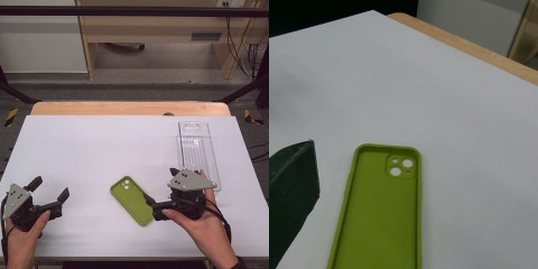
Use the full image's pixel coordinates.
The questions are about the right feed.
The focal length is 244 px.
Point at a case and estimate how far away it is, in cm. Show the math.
Location: (380, 214)
Opposite edges: (342, 206), (420, 206)
Size in the image = 420 − 342 = 78 px
Real size ≈ 7.6 cm
Distance = focal length × real size ÷ size in the image = 244 × 7.6 ÷ 78 = 23.8 cm
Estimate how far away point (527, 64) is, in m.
1.79
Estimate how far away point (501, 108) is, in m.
0.37
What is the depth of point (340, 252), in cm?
20.8
